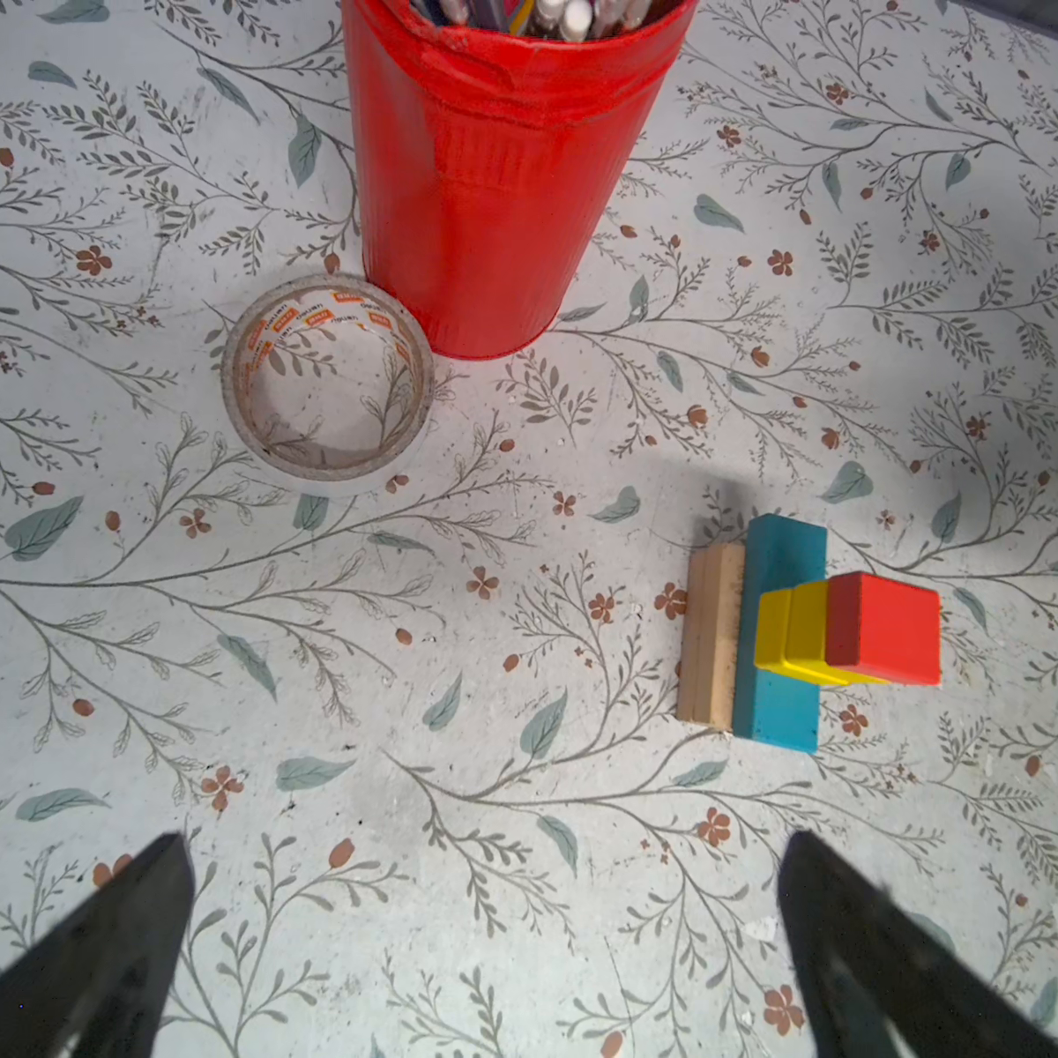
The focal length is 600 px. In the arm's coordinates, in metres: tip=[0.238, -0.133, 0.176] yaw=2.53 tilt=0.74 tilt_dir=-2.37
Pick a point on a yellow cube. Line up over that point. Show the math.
Yellow cube: at (780, 632)
Spot straight below the gripper: (411, 763)
Offset right in the picture ≈ 0.137 m
Offset up in the picture ≈ 0.046 m
Picture right, in the arm's axes = (cos(yaw), sin(yaw)) = (cos(2.53), sin(2.53)) = (-0.819, 0.574)
Picture up, in the arm's axes = (-sin(yaw), cos(yaw)) = (-0.574, -0.819)
Move = offset right × picture right + offset up × picture up = 0.137 × (-0.819, 0.574) + 0.046 × (-0.574, -0.819) = (-0.139, 0.041) m
Target = tip + move = (0.238, -0.133) + (-0.139, 0.041) = (0.099, -0.092) m
Distance to move = √((-0.139)² + 0.041²) = 0.145 m
Lined up before moving (within 0.02 m)? 0.145 ≥ 0.02, so no
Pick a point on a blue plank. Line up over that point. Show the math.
Blue plank: at (780, 725)
Spot straight below the gripper: (411, 763)
Offset right in the picture ≈ 0.145 m
Offset up in the picture ≈ 0.013 m
Picture right, in the arm's axes = (cos(yaw), sin(yaw)) = (cos(2.53), sin(2.53)) = (-0.819, 0.574)
Picture up, in the arm's axes = (-sin(yaw), cos(yaw)) = (-0.574, -0.819)
Move = offset right × picture right + offset up × picture up = 0.145 × (-0.819, 0.574) + 0.013 × (-0.574, -0.819) = (-0.126, 0.073) m
Target = tip + move = (0.238, -0.133) + (-0.126, 0.073) = (0.112, -0.060) m
Distance to move = √((-0.126)² + 0.073²) = 0.146 m
Lined up before moving (within 0.02 m)? 0.146 ≥ 0.02, so no
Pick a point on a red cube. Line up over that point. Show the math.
Red cube: at (886, 628)
Spot straight below the gripper: (411, 763)
Offset right in the picture ≈ 0.148 m
Offset up in the picture ≈ 0.044 m
Picture right, in the arm's axes = (cos(yaw), sin(yaw)) = (cos(2.53), sin(2.53)) = (-0.819, 0.574)
Picture up, in the arm's axes = (-sin(yaw), cos(yaw)) = (-0.574, -0.819)
Move = offset right × picture right + offset up × picture up = 0.148 × (-0.819, 0.574) + 0.044 × (-0.574, -0.819) = (-0.146, 0.049) m
Target = tip + move = (0.238, -0.133) + (-0.146, 0.049) = (0.092, -0.084) m
Distance to move = √((-0.146)² + 0.049²) = 0.154 m
Lined up before moving (within 0.02 m)? 0.154 ≥ 0.02, so no
